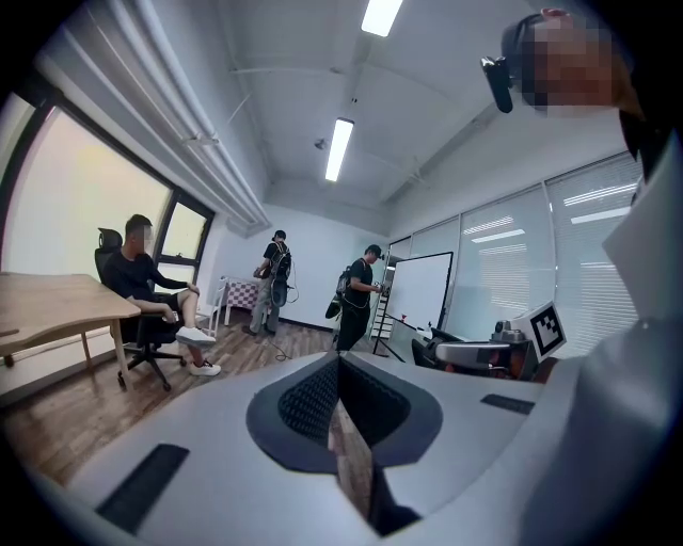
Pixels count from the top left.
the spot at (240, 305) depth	2.37m.
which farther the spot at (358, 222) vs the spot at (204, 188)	The spot at (358, 222).
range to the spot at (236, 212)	2.42m.
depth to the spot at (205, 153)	1.01m.
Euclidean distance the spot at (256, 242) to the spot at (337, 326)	2.49m.
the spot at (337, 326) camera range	3.39m.
